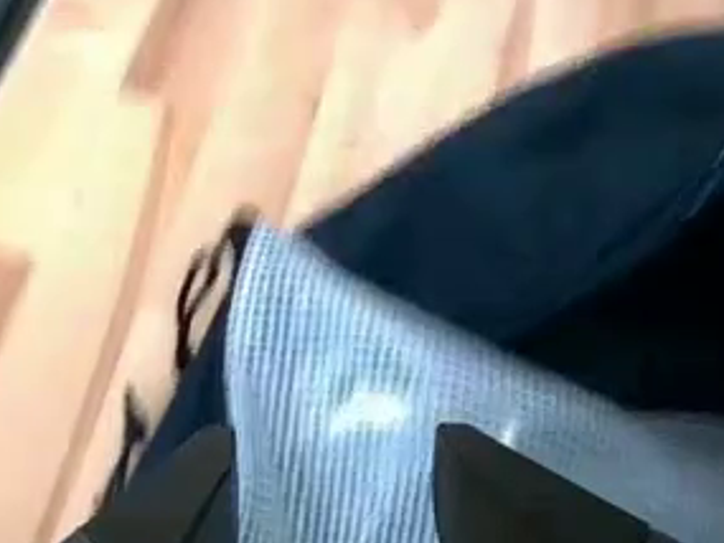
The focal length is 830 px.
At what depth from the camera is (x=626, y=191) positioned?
0.936 ft

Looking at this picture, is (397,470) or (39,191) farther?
(39,191)

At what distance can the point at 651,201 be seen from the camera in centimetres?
28.0

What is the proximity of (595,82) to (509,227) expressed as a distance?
0.199 feet

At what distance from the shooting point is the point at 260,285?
8.60 inches

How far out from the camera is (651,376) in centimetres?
29.4

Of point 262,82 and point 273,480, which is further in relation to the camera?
point 262,82

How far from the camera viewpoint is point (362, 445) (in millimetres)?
204

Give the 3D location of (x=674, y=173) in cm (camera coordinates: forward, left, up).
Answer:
(28.2, -10.0, 3.1)

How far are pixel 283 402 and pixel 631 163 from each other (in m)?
0.153

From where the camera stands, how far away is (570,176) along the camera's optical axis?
292mm

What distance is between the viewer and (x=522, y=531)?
7.9 centimetres

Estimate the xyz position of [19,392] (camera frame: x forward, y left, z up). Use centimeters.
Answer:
(28.4, 12.4, -4.3)

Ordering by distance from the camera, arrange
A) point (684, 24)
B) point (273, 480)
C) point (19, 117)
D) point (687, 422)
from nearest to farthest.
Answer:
point (273, 480) → point (687, 422) → point (19, 117) → point (684, 24)

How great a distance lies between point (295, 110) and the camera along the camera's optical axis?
1.205 feet

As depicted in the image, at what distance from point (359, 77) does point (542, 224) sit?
0.133 meters

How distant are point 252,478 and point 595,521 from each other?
0.133m
